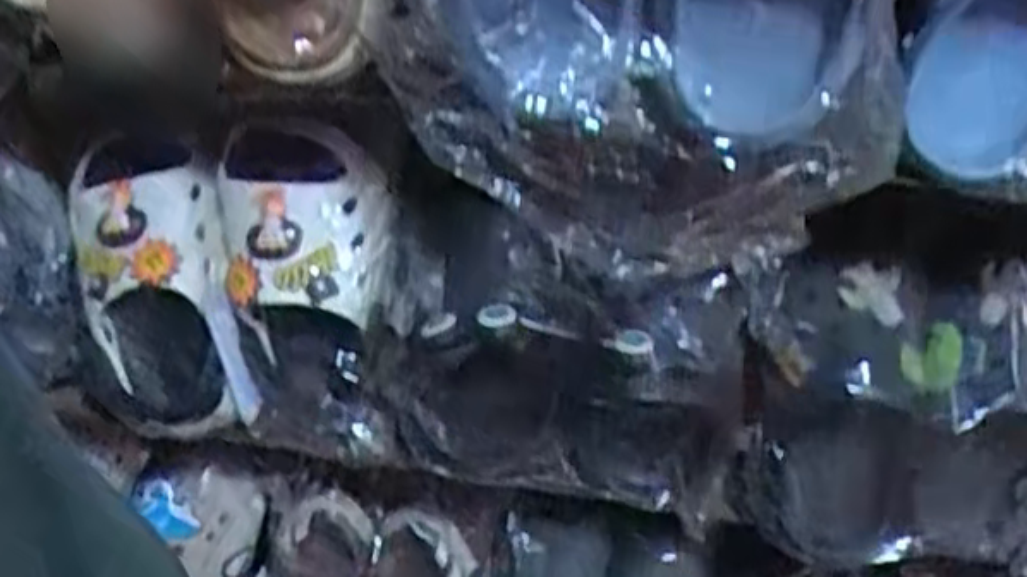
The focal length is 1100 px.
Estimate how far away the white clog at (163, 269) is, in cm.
60.4
